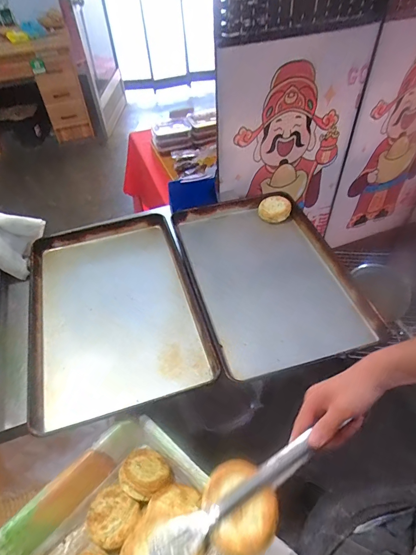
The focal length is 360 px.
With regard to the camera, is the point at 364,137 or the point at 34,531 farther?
the point at 364,137

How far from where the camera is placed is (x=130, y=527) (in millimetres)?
653

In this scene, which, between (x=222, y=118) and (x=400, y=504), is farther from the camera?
(x=222, y=118)

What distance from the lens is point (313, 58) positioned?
1025 mm

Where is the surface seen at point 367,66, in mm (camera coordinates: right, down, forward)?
(492, -649, 1103)

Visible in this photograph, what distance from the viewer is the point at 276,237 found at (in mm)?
1129

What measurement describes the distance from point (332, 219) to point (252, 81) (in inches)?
31.80

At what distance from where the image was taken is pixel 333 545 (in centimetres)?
42.5

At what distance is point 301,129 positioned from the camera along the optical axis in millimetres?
1188

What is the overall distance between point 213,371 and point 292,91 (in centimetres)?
84.9

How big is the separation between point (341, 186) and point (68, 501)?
1398 mm

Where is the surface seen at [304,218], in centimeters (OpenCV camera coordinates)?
(30.4, -18.6, 112.8)

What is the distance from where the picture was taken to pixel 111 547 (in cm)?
63.3

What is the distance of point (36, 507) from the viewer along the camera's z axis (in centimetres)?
64.1

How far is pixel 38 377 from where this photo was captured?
0.81 m

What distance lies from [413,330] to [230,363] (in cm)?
98.3

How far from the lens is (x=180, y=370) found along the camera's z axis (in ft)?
2.68

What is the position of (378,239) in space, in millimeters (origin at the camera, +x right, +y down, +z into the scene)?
(806, -177, 1691)

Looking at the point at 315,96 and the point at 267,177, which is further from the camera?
the point at 267,177

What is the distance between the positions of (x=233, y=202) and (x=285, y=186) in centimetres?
29.4

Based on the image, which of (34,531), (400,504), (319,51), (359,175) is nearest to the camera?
(400,504)

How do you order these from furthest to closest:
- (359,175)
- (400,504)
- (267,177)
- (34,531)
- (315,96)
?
(359,175) → (267,177) → (315,96) → (34,531) → (400,504)

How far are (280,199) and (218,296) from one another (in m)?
0.42
